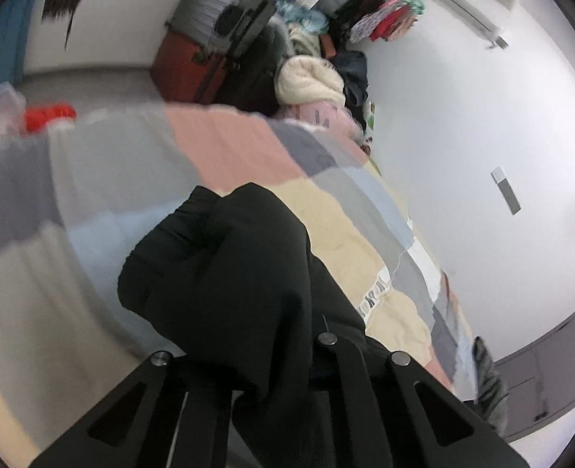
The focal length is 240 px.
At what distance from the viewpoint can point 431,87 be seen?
1124 mm

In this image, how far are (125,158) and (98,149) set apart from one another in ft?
0.118

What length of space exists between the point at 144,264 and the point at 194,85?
1.308 m

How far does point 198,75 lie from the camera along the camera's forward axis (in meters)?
0.991

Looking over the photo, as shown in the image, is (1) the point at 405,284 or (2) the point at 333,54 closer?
(1) the point at 405,284

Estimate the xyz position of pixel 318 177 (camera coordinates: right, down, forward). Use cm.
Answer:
(5.9, -10.5, 44.0)

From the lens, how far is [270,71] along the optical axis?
110.7 centimetres

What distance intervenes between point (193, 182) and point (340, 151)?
479mm

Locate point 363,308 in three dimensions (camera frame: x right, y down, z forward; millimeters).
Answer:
(107, 105, 315)

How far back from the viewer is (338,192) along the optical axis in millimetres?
459

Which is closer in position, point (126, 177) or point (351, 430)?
point (351, 430)

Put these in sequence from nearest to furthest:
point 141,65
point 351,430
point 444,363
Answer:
point 351,430, point 444,363, point 141,65

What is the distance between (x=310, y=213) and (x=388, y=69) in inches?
59.84

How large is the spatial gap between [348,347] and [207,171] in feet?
0.822

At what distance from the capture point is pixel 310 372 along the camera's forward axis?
0.071m

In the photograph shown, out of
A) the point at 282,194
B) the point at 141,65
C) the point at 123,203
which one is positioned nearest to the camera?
the point at 123,203

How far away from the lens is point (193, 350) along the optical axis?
0.076 m

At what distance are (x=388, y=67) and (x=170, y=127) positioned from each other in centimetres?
160.0

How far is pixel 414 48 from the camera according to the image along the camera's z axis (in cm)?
106.2

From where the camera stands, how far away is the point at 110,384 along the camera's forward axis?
0.337 ft

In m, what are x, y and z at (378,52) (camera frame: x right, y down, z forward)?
(0.640, -1.232, 1.202)

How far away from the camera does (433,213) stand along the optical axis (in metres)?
1.396
